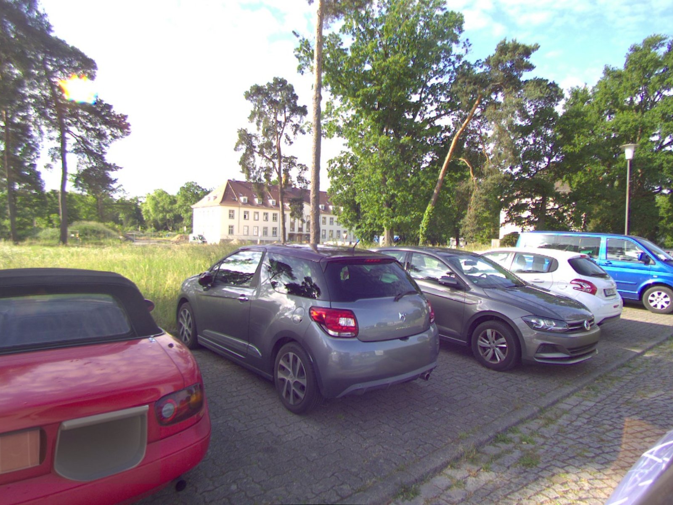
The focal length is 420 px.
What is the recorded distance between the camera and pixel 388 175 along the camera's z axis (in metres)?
41.9

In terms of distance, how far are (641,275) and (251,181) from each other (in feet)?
153

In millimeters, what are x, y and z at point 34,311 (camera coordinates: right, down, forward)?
(-2451, 458, 3300)

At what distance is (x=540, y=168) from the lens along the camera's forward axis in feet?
161

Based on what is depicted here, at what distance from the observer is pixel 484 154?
41167mm

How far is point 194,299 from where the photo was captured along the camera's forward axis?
522 centimetres

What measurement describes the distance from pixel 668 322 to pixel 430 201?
33082mm

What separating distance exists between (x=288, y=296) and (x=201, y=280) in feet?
5.25

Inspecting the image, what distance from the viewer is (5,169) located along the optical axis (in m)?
34.9

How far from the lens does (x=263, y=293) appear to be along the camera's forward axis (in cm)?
417

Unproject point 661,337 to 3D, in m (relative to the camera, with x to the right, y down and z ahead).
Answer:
(5.69, 1.44, 7.56)

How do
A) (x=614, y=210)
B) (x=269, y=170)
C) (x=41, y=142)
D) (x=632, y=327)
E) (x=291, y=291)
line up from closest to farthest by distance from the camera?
(x=291, y=291)
(x=632, y=327)
(x=41, y=142)
(x=614, y=210)
(x=269, y=170)

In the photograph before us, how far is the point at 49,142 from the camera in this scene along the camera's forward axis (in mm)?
35580

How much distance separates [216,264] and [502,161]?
40.2 m

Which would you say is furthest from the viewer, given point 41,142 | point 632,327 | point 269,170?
point 269,170

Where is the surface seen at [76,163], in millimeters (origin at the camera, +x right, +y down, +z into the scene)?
(-26141, -8623, 40886)

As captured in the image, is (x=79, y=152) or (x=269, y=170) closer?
(x=79, y=152)

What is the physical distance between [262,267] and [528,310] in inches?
126

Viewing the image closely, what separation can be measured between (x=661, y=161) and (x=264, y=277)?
57.6m

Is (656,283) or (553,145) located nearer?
(656,283)

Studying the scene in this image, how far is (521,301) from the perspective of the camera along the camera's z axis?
17.2ft

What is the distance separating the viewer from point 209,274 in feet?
17.1

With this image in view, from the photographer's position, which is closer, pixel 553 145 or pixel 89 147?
pixel 89 147
